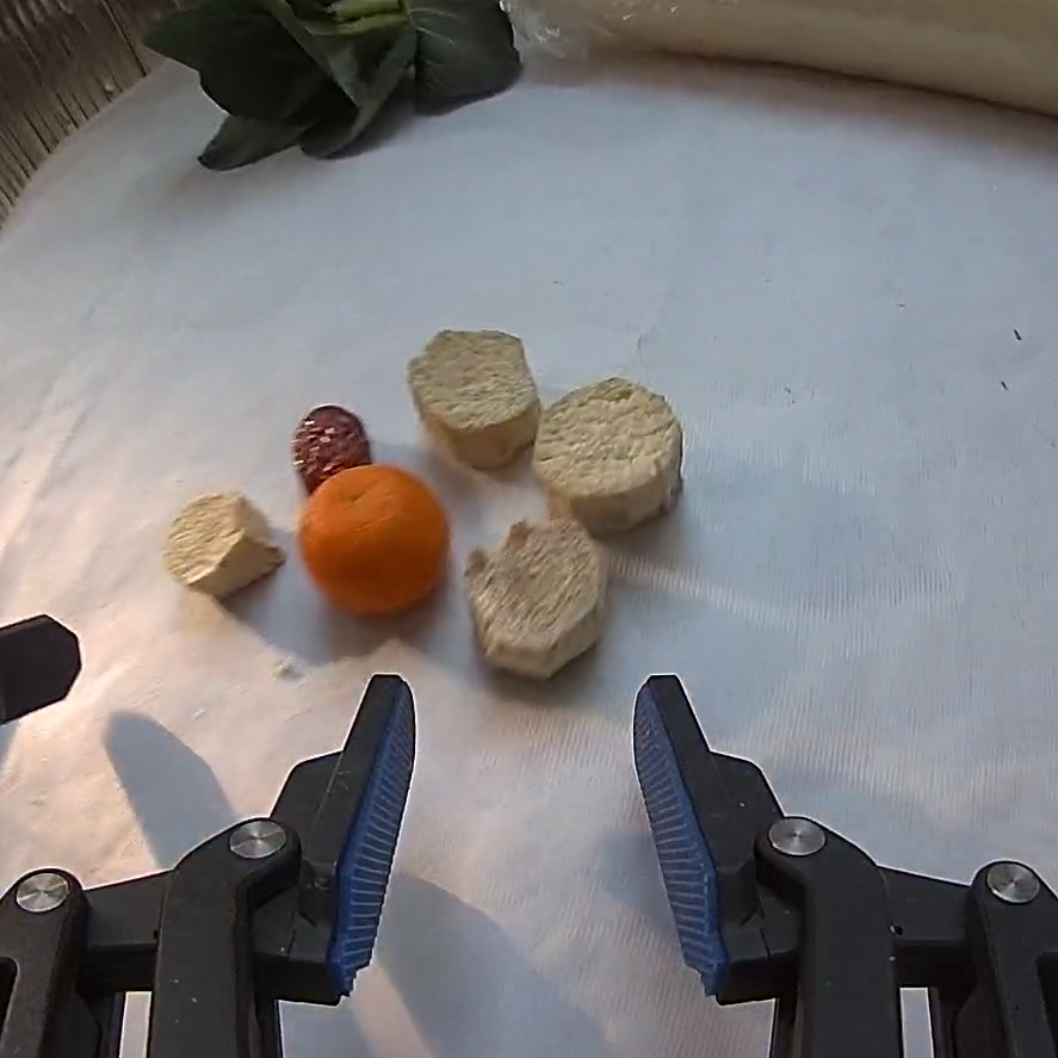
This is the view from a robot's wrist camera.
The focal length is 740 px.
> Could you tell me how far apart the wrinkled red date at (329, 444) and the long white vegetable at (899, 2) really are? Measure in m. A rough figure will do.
0.25
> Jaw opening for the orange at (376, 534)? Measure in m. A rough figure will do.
0.03
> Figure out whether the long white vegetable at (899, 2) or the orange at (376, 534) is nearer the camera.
orange
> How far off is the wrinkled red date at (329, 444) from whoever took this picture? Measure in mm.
172
